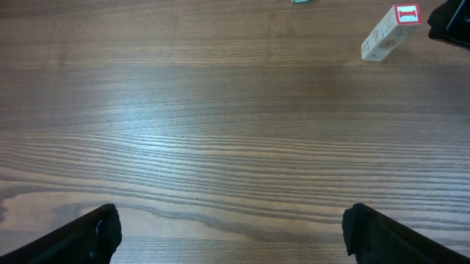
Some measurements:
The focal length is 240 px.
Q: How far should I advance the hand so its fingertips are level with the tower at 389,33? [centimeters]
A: Still 26.5 cm.
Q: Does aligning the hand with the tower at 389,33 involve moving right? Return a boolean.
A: true
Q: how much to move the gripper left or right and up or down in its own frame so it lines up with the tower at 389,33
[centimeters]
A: Move the gripper 20.1 cm to the right and 5.3 cm up.
